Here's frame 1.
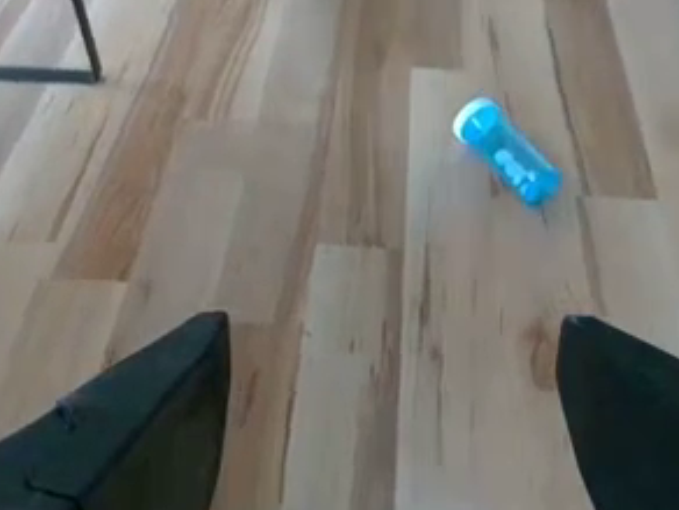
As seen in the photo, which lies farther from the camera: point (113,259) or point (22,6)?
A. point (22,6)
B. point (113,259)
A. point (22,6)

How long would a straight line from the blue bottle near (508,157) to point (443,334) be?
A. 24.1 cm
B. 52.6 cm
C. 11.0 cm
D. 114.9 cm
C. 11.0 cm

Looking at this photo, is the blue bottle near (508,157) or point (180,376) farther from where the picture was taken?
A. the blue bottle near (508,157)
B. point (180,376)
A. the blue bottle near (508,157)

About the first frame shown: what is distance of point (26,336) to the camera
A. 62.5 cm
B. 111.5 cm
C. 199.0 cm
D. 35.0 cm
D. 35.0 cm

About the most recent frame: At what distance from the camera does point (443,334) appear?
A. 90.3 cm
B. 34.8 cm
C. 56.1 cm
B. 34.8 cm

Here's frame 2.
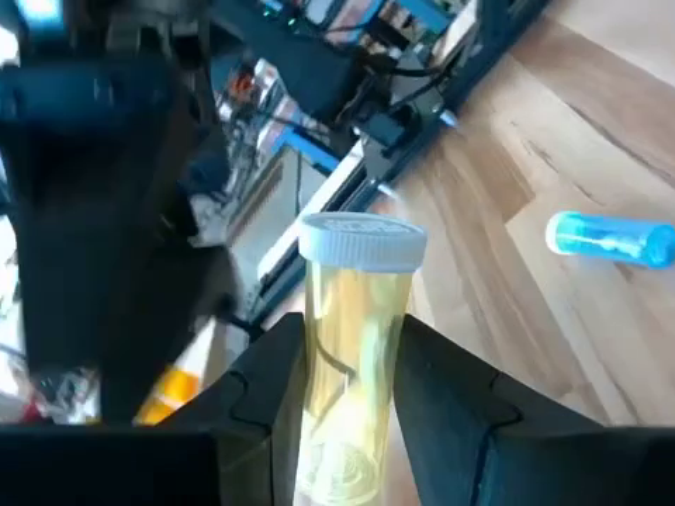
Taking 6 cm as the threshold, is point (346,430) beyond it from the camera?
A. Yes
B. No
A. Yes

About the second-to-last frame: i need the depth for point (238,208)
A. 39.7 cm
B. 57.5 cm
A. 39.7 cm

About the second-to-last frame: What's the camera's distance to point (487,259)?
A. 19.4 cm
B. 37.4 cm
B. 37.4 cm

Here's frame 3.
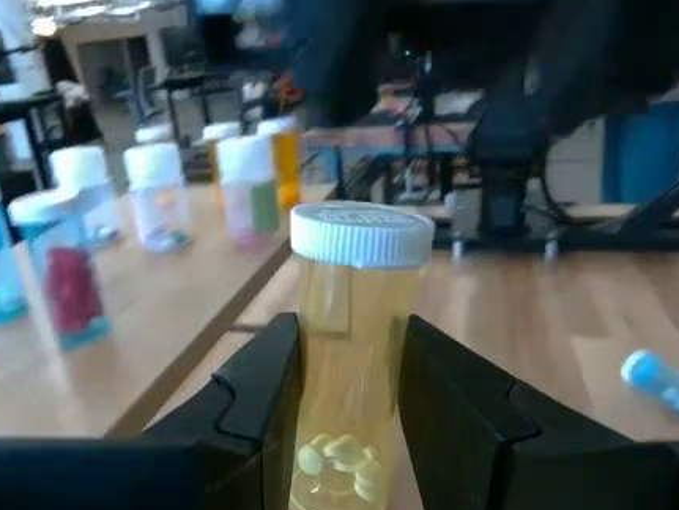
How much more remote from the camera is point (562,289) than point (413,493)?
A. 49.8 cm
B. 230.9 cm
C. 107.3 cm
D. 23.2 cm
D. 23.2 cm

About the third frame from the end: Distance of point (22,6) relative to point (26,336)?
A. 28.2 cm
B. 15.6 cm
A. 28.2 cm

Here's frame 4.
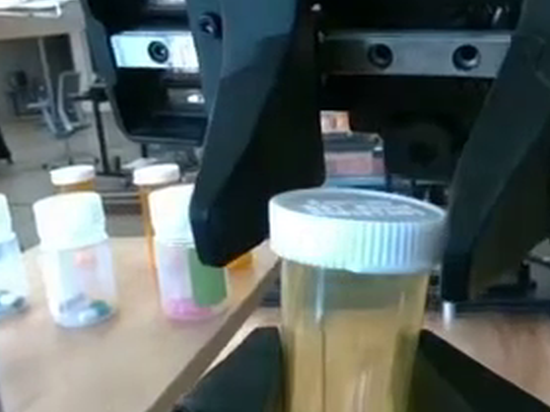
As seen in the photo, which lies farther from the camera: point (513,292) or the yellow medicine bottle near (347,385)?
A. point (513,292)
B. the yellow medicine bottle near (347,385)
A. point (513,292)

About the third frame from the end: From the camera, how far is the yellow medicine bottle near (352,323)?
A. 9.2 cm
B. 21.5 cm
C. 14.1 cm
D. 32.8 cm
A. 9.2 cm

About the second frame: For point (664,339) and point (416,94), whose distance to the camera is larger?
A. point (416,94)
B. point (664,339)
A. point (416,94)

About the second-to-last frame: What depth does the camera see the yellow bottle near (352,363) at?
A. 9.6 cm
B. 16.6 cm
A. 9.6 cm

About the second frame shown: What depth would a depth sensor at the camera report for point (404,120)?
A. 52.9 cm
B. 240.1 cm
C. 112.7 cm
A. 52.9 cm

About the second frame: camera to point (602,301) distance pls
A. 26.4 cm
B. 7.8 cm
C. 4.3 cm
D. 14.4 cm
A. 26.4 cm

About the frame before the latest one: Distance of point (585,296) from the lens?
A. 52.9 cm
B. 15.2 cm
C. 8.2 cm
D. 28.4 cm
A. 52.9 cm

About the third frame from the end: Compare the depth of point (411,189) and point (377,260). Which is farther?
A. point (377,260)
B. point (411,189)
B. point (411,189)

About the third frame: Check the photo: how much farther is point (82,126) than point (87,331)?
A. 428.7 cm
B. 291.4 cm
A. 428.7 cm

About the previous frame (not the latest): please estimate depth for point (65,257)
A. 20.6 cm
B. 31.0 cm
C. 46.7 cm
A. 20.6 cm

